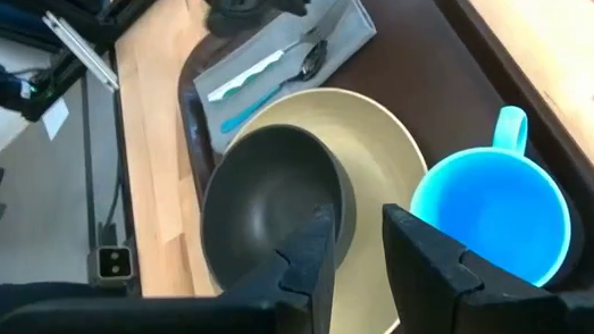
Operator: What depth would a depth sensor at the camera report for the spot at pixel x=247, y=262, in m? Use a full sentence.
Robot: The z-distance from the camera to the spot at pixel x=247, y=262 is 0.352 meters.
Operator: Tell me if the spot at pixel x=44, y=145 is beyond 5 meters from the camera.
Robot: no
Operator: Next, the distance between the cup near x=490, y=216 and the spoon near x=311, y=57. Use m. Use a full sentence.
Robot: Between the cup near x=490, y=216 and the spoon near x=311, y=57, the distance is 0.254 meters.
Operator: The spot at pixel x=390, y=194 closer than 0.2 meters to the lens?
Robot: no
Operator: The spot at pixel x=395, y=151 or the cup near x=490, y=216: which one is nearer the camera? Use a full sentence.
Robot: Comparing how far the spot at pixel x=395, y=151 and the cup near x=490, y=216 are from the camera, the nearer is the cup near x=490, y=216.
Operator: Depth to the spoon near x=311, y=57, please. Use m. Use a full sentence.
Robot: The image puts the spoon near x=311, y=57 at a depth of 0.414 meters.
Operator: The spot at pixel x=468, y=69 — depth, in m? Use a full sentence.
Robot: The distance between the lens and the spot at pixel x=468, y=69 is 0.318 meters.
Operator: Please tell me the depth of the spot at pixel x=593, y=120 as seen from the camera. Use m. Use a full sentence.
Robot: As far as I can tell, the spot at pixel x=593, y=120 is 0.257 meters from the camera.
